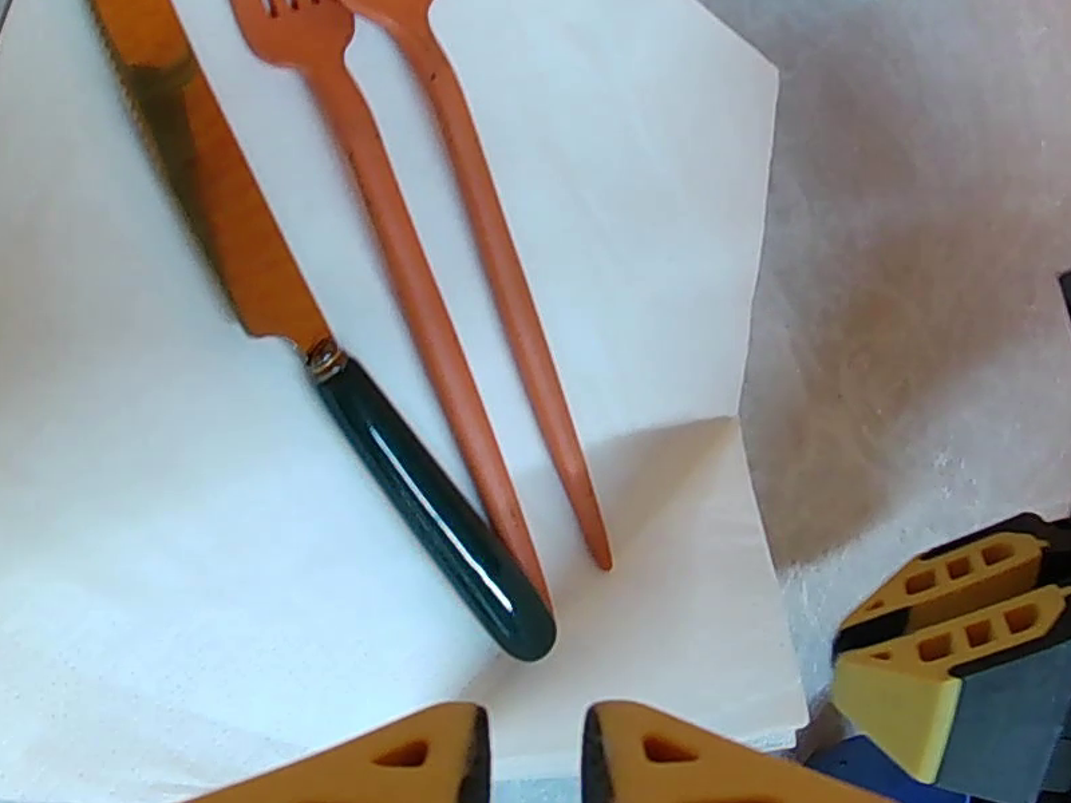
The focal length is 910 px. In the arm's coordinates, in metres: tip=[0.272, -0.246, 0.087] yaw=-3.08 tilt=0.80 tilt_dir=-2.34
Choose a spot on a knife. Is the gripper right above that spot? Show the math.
Knife: at (240, 252)
Where the gripper would land: (211, 543)
Error right in the picture ~ 0.005 m
Error up in the picture ~ 0.052 m
Picture right, in the arm's axes = (cos(yaw), sin(yaw)) = (cos(-3.08), sin(-3.08)) = (-0.998, -0.062)
Picture up, in the arm's axes = (-sin(yaw), cos(yaw)) = (0.062, -0.998)
Move = error right * picture right + error up * picture up = 0.005 * (-0.998, -0.062) + 0.052 * (0.062, -0.998) = (-0.002, -0.052) m
Target = tip + move = (0.272, -0.246) + (-0.002, -0.052) = (0.270, -0.298) m
Distance to move = sqrt((-0.002)**2 + (-0.052)**2) = 0.052 m
Lined up (within 0.02 m)? 0.052 >= 0.02, so no
